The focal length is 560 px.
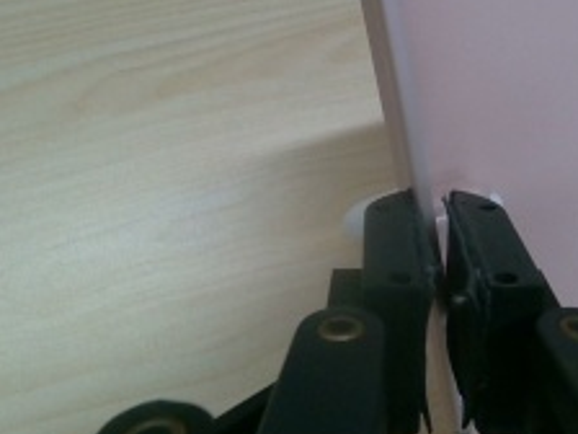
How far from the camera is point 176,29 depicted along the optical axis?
25.8 centimetres

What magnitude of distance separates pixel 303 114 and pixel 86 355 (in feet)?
0.45

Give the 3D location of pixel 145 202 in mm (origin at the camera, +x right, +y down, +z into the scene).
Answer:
(-59, -6, 249)

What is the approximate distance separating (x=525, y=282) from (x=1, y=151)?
228 mm

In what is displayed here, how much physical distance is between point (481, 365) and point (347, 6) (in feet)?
0.74

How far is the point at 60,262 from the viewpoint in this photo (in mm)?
243

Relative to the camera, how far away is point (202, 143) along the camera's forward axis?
0.834ft

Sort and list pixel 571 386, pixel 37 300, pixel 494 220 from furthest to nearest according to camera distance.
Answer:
pixel 37 300, pixel 494 220, pixel 571 386

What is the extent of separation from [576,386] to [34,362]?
225mm

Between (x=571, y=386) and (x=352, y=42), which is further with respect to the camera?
(x=352, y=42)

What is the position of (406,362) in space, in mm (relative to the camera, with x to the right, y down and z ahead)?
(17, 21, 80)

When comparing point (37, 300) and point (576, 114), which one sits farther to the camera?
point (37, 300)

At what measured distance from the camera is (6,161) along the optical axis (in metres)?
0.24

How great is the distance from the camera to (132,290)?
24.5 centimetres

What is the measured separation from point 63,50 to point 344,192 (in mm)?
134

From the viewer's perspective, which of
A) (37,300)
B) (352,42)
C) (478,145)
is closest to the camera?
(478,145)

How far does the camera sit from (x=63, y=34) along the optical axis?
9.97 inches

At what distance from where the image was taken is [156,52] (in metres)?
0.26

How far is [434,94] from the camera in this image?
0.503 feet

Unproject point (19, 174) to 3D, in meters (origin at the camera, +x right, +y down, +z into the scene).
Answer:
(-0.107, -0.018, 0.245)

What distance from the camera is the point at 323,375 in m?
0.07

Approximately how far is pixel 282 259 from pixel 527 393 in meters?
0.18

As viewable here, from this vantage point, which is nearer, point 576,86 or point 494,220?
point 494,220
